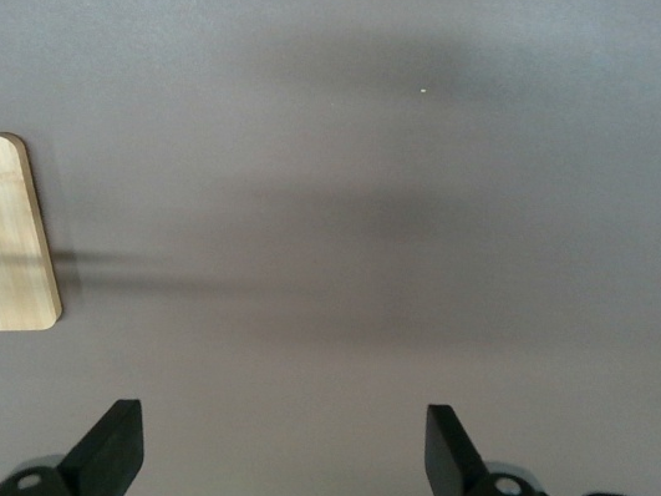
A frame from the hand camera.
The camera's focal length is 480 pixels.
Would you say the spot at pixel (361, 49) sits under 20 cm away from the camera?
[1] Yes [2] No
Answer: 2
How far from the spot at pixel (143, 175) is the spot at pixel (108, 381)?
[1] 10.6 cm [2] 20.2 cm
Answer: 2
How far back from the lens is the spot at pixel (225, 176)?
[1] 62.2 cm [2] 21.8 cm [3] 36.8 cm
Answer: 3
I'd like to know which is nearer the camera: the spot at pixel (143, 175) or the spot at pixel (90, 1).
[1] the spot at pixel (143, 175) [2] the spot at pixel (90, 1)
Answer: 2
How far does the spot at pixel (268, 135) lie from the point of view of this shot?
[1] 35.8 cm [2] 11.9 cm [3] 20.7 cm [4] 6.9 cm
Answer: 1
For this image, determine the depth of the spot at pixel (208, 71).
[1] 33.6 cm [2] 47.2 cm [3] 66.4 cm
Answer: 1
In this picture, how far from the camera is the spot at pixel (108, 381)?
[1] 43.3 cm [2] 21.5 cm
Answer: 1
